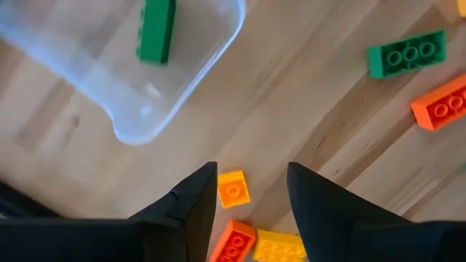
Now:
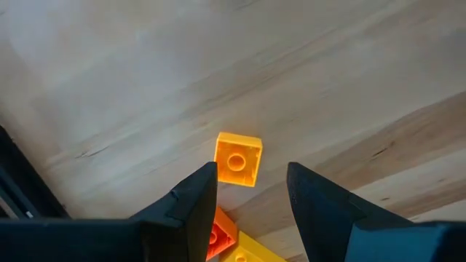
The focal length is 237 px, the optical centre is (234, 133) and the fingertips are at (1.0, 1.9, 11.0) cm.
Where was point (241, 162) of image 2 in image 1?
[236, 190]
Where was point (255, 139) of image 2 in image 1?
[238, 173]
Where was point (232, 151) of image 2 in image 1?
[228, 186]
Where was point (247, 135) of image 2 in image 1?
[233, 171]
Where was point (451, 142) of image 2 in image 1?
[358, 121]
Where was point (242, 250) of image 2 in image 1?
[262, 241]
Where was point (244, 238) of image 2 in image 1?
[261, 233]
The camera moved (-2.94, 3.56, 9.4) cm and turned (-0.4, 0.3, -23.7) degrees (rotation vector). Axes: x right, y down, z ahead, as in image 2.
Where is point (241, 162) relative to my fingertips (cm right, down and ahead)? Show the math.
Match in image 1: (236, 190)
Lens distortion: small
Corrected for the turn = (236, 190) rotated by (0.4, -0.3, 23.7) degrees = (212, 184)
Parallax in x = 212 - 241 = -29 px
Pixels from centre = 212 - 234 = -22 px
Depth = (focal length * move right - pixels from centre * move ahead) / parallax = (237 * (-2.94) - (-22) * 9.4) / (-29) = (-696.78 - (-206.8)) / (-29) = -489.98 / (-29) = 16.9 cm
Right of the camera = (x - centre x) * depth / focal length = (241 - 234) * 16.9 / 237 = 0.5 cm
Down from the camera = (y - centre y) * depth / focal length = (162 - 133) * 16.9 / 237 = 2.1 cm
Offset = (right, down, depth) - fingertips = (0.5, 2.1, 16.9) - (1.0, 1.9, 11.0) = (-0.5, 0.2, 5.9) cm
Would closing now pinch that exact spot? no
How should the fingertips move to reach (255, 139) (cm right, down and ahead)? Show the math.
Match in image 1: (238, 173)
Lens distortion: small
Corrected for the turn = (238, 173) rotated by (0.4, -0.3, 23.7) degrees = (221, 169)
Parallax in x = 221 - 255 = -34 px
Pixels from centre = 221 - 234 = -13 px
Depth = (focal length * move right - pixels from centre * move ahead) / parallax = (237 * (-2.94) - (-13) * 9.4) / (-34) = (-696.78 - (-122.2)) / (-34) = -574.58 / (-34) = 16.9 cm
Right of the camera = (x - centre x) * depth / focal length = (255 - 234) * 16.9 / 237 = 1.5 cm
Down from the camera = (y - centre y) * depth / focal length = (139 - 133) * 16.9 / 237 = 0.4 cm
Offset = (right, down, depth) - fingertips = (1.5, 0.4, 16.9) - (1.0, 1.9, 11.0) = (0.5, -1.5, 5.9) cm
Would closing now pinch that exact spot? no
